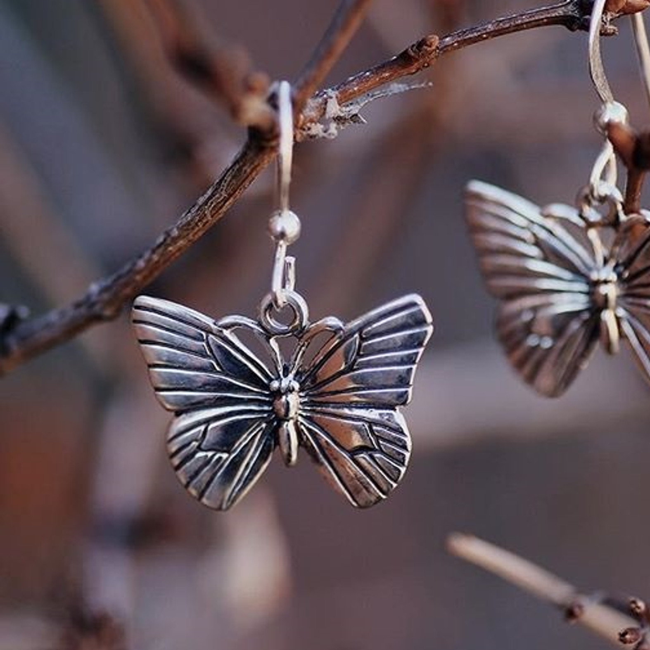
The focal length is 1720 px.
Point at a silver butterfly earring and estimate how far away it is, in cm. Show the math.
Location: (284, 385)
Edge pixels: (132, 319), (406, 428)
Span in pixels = sqrt((406 - 132)^2 + (428 - 319)^2) = 295 px
Actual span ≈ 2.0 cm
Depth = focal length * actual span / span in pixels = 1720 * 2.0 / 295 = 11.7 cm
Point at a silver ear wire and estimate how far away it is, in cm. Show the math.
Location: (282, 212)
Edge pixels: (281, 306), (284, 80)
Span in pixels = sqrt((284 - 281)^2 + (306 - 80)^2) = 226 px
Actual span ≈ 1.5 cm
Depth = focal length * actual span / span in pixels = 1720 * 1.5 / 226 = 11.4 cm
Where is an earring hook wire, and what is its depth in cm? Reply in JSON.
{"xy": [639, 47], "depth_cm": 12.4}
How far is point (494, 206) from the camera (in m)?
0.134
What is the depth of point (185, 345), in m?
0.116
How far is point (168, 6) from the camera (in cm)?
14.7
